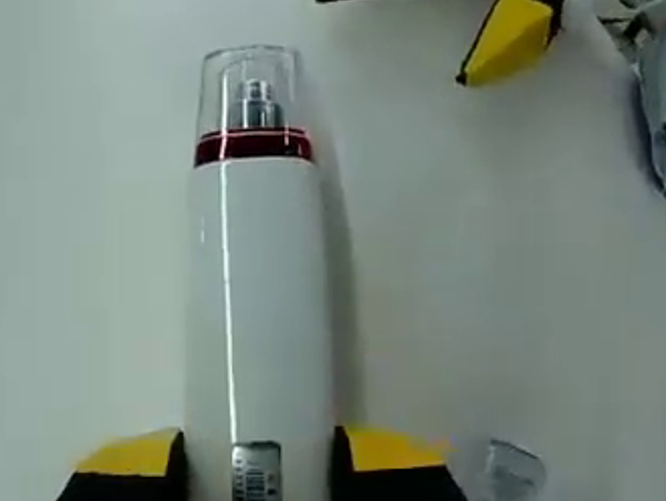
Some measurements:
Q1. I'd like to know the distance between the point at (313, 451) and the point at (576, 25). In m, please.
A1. about 0.29 m

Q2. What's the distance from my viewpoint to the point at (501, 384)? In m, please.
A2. about 0.14 m

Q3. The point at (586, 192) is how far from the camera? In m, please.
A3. about 0.18 m

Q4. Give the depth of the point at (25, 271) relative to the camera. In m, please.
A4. about 0.14 m

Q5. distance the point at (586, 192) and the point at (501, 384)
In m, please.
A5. about 0.10 m

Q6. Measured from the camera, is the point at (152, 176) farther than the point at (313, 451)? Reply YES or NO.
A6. YES

